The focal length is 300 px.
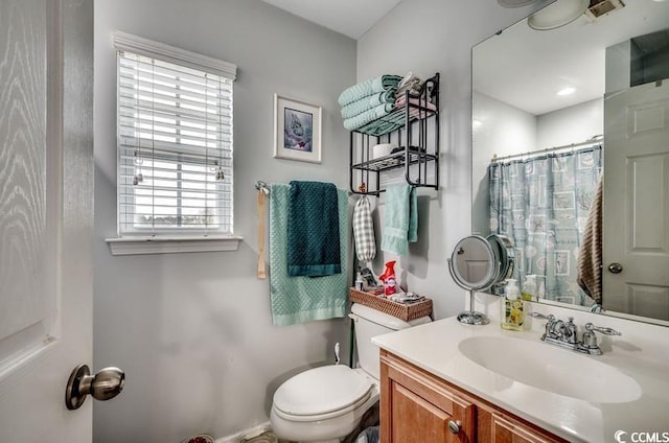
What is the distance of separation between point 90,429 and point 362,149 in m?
1.74

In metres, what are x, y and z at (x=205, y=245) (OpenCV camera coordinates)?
(-0.65, 0.12, 1.50)

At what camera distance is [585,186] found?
1.02 metres

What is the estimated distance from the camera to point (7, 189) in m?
0.33

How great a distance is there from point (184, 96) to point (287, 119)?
1.79 ft

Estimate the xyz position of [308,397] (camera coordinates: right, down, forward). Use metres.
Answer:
(-0.11, 0.79, 1.34)

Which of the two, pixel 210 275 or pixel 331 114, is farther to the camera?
pixel 331 114

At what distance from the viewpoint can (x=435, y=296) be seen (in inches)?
58.2

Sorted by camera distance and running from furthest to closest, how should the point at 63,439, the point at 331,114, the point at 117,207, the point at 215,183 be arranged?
the point at 331,114
the point at 215,183
the point at 117,207
the point at 63,439

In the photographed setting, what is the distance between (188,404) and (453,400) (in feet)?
4.28

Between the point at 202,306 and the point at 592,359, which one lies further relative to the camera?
the point at 202,306

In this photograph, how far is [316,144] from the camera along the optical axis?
1856 millimetres

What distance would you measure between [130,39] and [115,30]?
0.07 m

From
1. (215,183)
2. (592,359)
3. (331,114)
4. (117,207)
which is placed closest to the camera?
(592,359)

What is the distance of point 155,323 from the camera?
1.40m

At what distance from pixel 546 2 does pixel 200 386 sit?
7.34 ft

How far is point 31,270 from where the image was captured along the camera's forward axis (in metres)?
0.37

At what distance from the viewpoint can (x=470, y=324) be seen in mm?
1172

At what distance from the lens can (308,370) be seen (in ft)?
5.54

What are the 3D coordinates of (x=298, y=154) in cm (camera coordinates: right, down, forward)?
(-22, -40, 179)

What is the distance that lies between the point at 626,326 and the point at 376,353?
0.97 m

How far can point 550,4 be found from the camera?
110cm

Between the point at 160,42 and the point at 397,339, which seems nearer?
the point at 397,339
